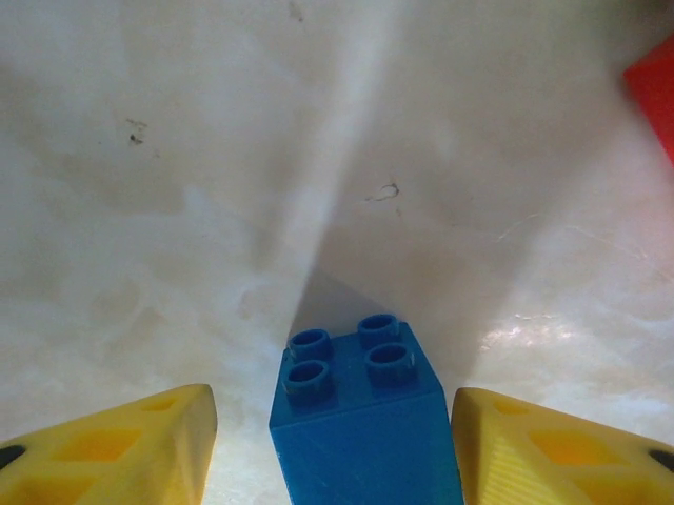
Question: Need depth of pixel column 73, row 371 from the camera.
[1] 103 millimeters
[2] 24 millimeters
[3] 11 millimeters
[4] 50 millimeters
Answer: [1] 103 millimeters

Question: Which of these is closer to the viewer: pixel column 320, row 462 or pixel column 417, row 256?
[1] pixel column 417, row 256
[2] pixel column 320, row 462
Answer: [2] pixel column 320, row 462

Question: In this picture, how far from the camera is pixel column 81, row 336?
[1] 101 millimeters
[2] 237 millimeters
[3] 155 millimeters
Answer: [1] 101 millimeters

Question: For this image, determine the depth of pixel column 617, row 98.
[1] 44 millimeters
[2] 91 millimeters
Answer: [2] 91 millimeters

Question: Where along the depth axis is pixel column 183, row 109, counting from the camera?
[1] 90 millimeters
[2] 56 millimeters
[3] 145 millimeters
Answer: [1] 90 millimeters

